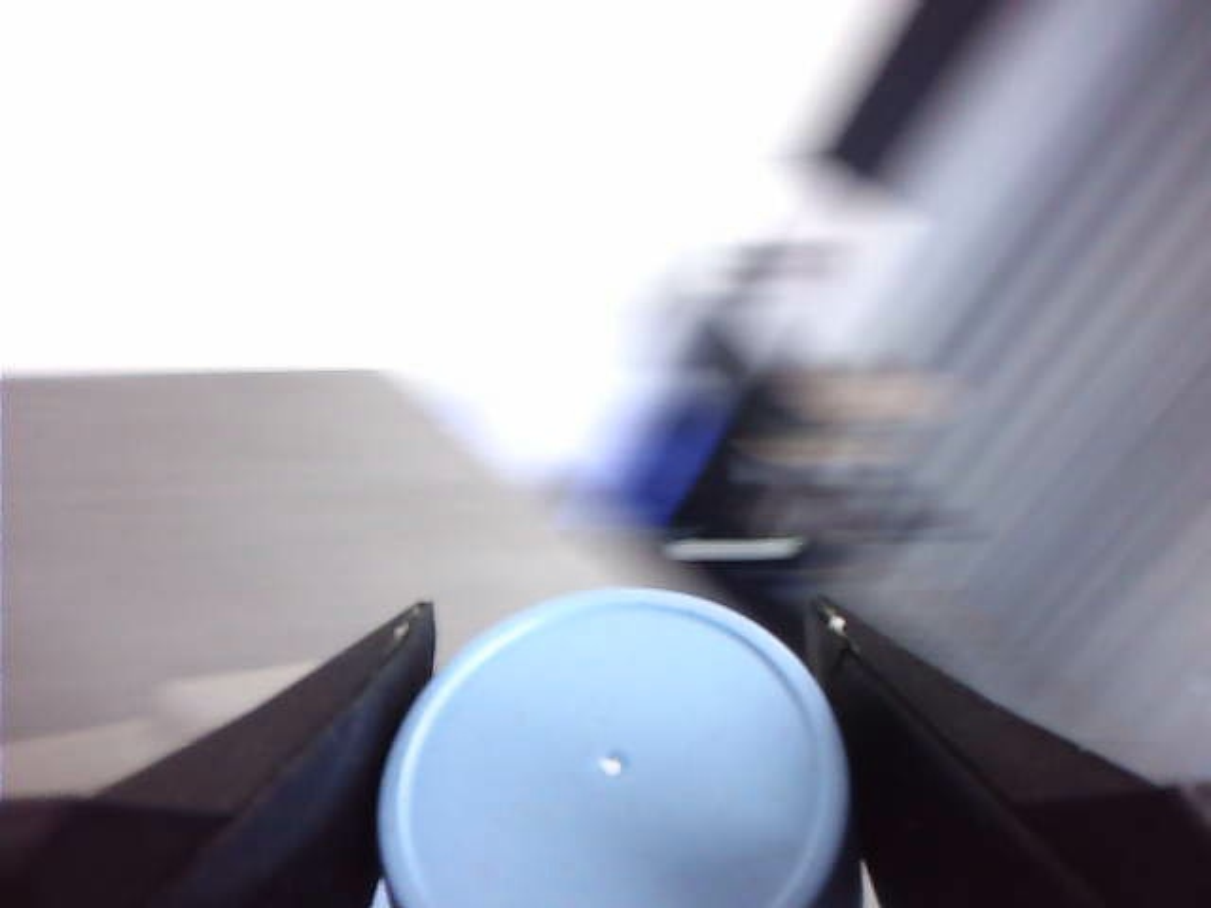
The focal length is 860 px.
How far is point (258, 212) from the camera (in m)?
0.723
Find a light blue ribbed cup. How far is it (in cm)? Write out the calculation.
Pixel: (625, 748)
Edges: (392, 749), (842, 749)
Span in pixels = 842 − 392 = 450 px
Physical span ≈ 5.2 cm
Depth = focal length × physical span ÷ span in pixels = 860 × 5.2 ÷ 450 = 9.9 cm
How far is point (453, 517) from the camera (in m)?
0.821
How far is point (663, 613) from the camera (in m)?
0.110
